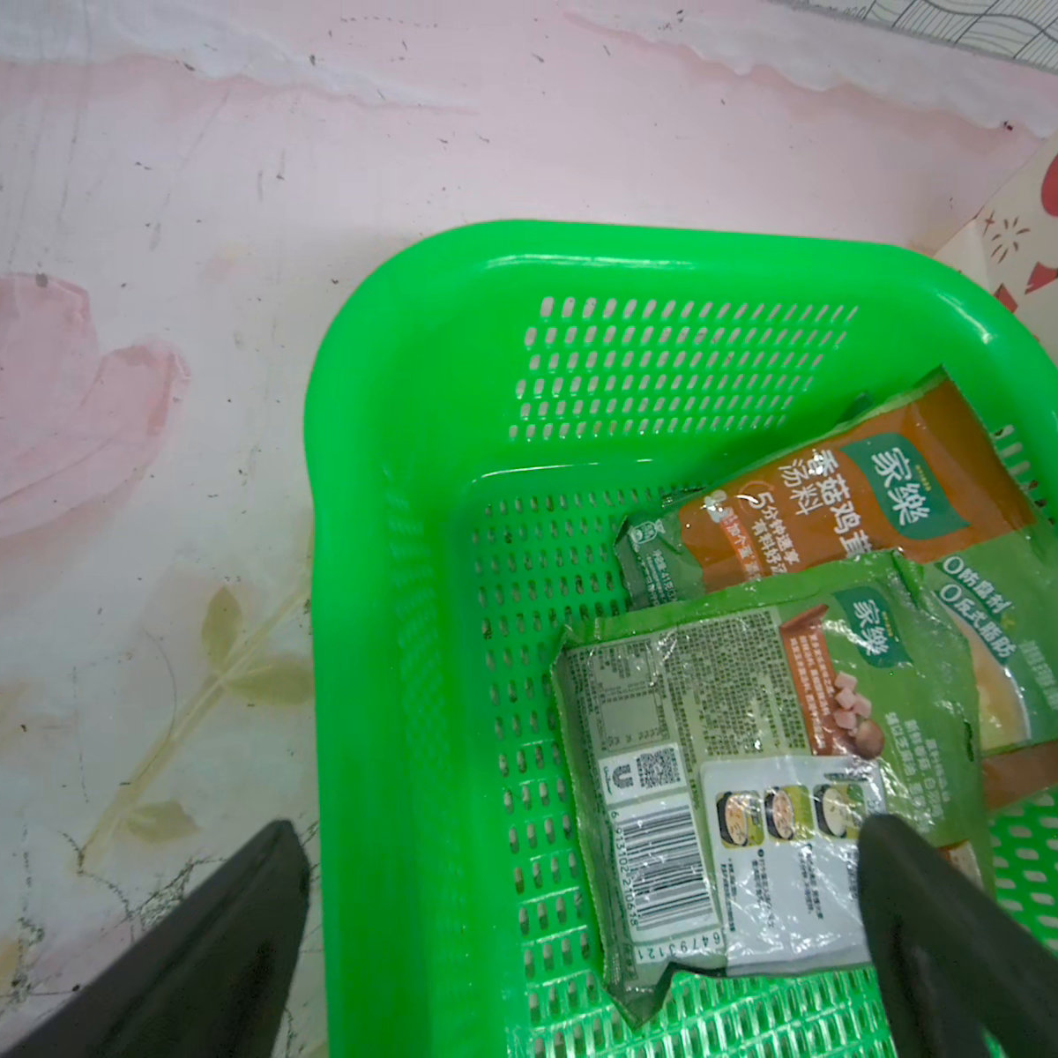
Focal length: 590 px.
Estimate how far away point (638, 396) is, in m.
0.240
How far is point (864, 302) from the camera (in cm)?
22.7
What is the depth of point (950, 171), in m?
0.427
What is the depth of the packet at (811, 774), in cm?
20.7
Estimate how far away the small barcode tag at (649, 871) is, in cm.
20.3
